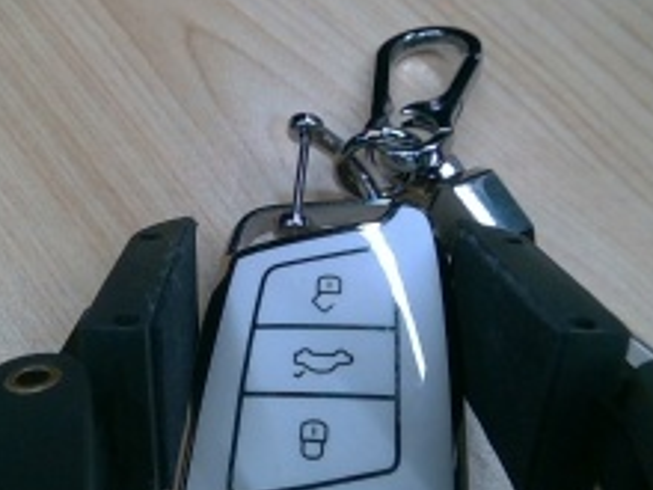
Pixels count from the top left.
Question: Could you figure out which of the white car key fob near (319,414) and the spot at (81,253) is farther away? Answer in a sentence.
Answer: Between the white car key fob near (319,414) and the spot at (81,253), the object deeper in the scene is the spot at (81,253).

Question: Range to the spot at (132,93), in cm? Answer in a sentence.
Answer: Relative to the camera, the spot at (132,93) sits at a depth of 13.1 cm.

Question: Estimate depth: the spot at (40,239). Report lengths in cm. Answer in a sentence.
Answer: The z-distance from the camera to the spot at (40,239) is 11.4 cm.

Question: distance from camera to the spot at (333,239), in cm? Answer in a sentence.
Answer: The depth of the spot at (333,239) is 9.0 cm.

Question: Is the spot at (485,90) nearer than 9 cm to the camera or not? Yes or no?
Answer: No.

